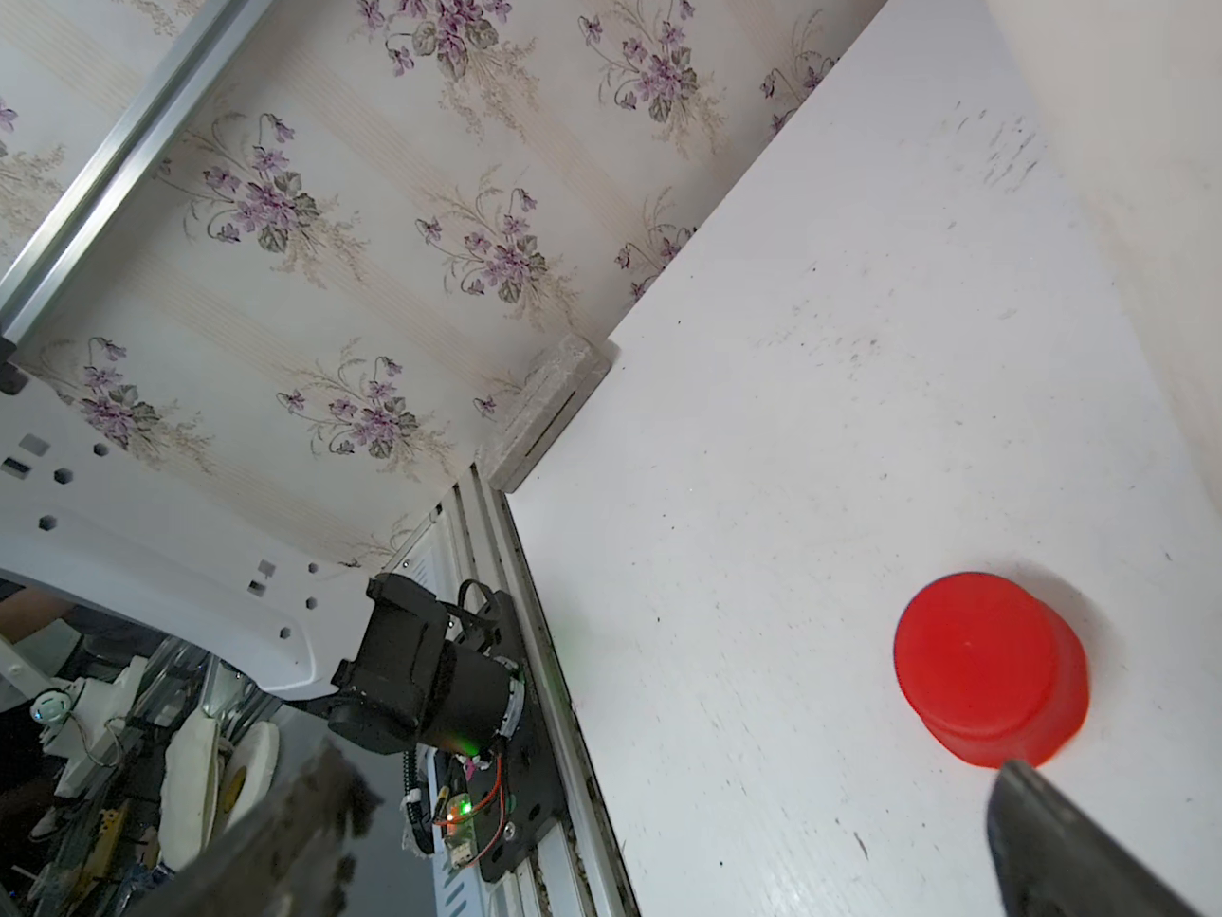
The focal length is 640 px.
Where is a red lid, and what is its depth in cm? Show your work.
Pixel: (992, 674)
Edges: (931, 731), (1049, 607)
Apparent size = √((1049 - 931)² + (731 - 607)²) = 171 px
Real size ≈ 6.5 cm
Depth = focal length × real size / apparent size = 640 × 6.5 / 171 = 24.3 cm
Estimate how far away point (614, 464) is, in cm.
54.3
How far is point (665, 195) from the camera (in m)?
0.691
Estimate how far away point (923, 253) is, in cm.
43.3
